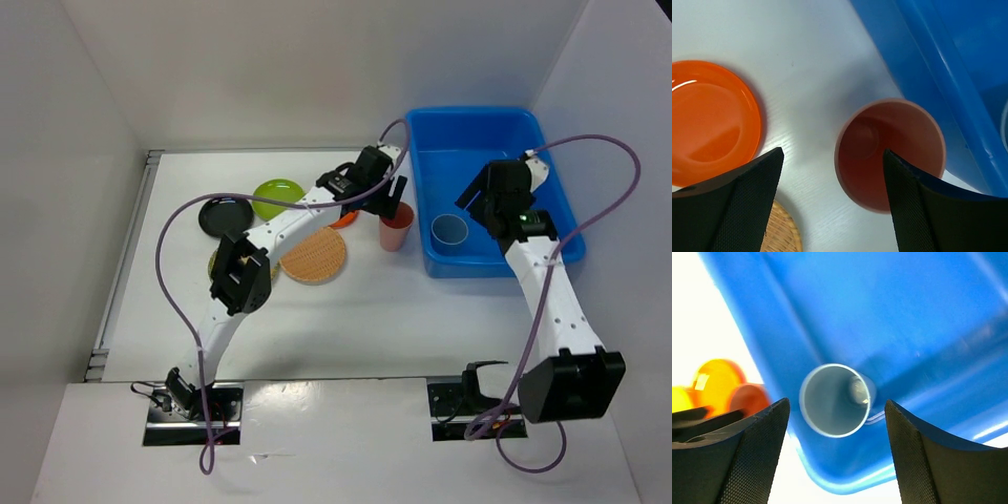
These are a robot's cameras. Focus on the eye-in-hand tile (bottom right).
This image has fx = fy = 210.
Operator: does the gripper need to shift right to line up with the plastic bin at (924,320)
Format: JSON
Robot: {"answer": true}
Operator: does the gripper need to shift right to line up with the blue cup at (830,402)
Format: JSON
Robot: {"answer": false}
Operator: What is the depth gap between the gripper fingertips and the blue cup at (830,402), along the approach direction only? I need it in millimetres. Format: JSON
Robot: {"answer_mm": 86}
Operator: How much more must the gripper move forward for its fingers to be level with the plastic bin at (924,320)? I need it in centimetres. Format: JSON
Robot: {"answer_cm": 20.3}
